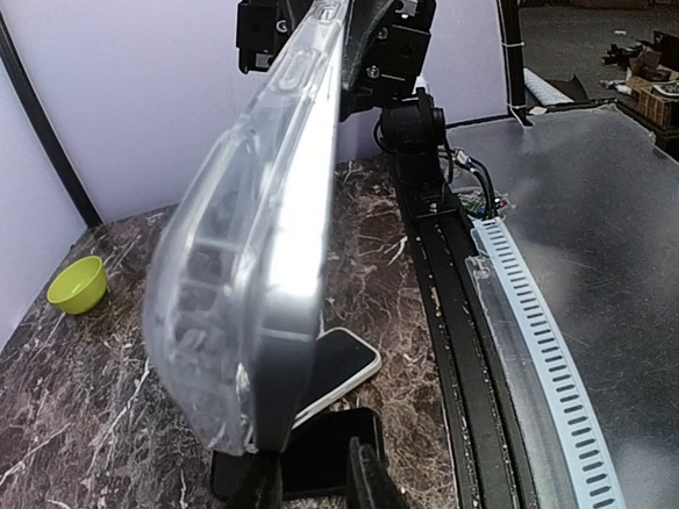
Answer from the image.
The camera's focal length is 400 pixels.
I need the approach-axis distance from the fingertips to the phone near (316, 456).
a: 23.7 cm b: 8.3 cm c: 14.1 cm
c: 14.1 cm
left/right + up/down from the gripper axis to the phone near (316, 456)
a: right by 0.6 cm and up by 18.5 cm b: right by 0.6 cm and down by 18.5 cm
b: right by 0.6 cm and down by 18.5 cm
